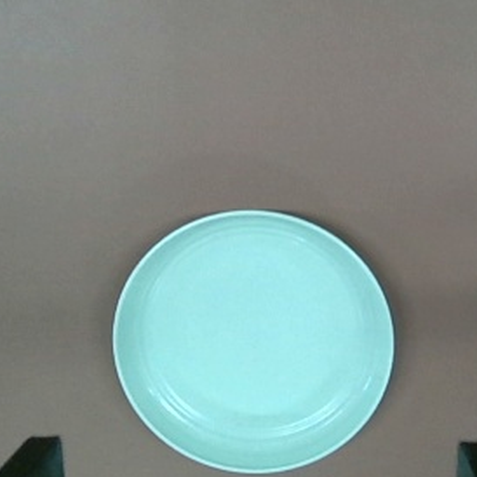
<question>Grasp planning: width of the pale mint-green plate located at (255, 340)?
(1) 4 in (2) 8 in (3) 1 in (4) 2 in</question>
<answer>2</answer>
